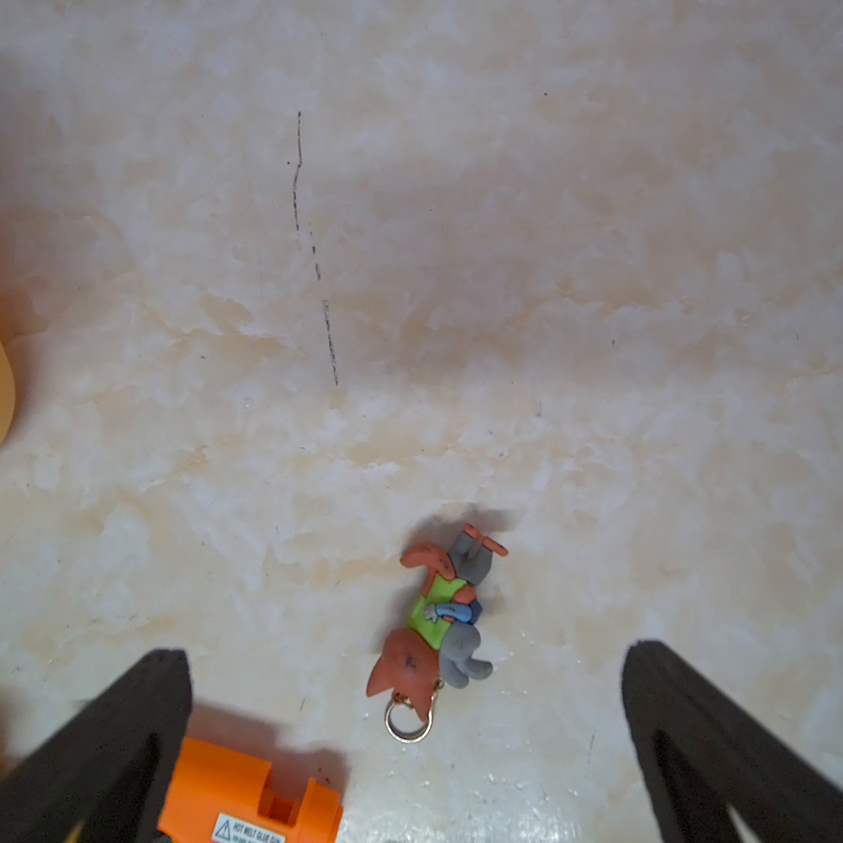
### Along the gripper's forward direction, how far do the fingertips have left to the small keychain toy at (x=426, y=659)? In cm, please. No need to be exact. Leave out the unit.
8

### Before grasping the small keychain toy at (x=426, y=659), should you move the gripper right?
yes

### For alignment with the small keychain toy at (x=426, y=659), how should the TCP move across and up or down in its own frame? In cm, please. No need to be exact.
right: 1 / down: 9

